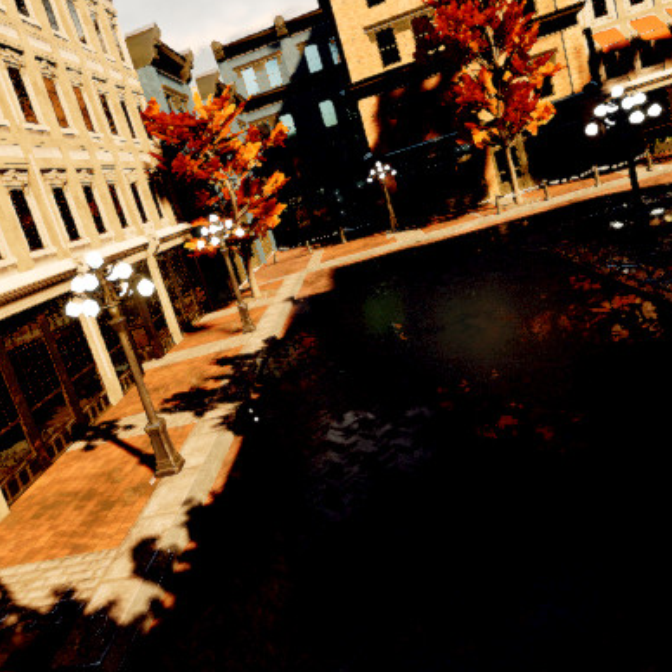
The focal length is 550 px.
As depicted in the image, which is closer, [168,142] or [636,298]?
[636,298]

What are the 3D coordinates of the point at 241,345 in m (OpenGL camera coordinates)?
(-2.75, -0.22, -15.48)

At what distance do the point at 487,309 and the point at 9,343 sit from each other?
10165 millimetres

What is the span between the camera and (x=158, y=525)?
7346 millimetres

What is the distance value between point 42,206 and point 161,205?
8.36 m

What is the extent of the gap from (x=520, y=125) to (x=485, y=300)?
15.2 m

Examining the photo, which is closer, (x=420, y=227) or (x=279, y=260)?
(x=420, y=227)

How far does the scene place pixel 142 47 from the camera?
20.2 metres

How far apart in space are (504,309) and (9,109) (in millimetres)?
11928

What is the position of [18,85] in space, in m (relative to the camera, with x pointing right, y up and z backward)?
(-7.76, 6.13, -12.16)

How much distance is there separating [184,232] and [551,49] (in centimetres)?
2069

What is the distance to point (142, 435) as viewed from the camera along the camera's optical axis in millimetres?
10748

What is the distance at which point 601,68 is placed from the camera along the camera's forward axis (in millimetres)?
29070

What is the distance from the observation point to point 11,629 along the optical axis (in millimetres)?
5984

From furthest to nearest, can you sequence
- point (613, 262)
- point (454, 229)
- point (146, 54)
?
point (454, 229) > point (146, 54) > point (613, 262)

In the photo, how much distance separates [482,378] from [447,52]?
2140cm

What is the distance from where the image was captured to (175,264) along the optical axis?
65.4 ft

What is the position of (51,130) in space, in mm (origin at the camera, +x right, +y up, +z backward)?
(-7365, 5320, -13068)

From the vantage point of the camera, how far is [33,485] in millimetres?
9729

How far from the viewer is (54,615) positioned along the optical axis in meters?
6.05

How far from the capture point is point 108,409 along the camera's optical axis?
42.5ft

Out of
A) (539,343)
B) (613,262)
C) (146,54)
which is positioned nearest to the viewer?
(539,343)

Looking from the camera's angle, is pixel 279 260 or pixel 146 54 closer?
pixel 146 54
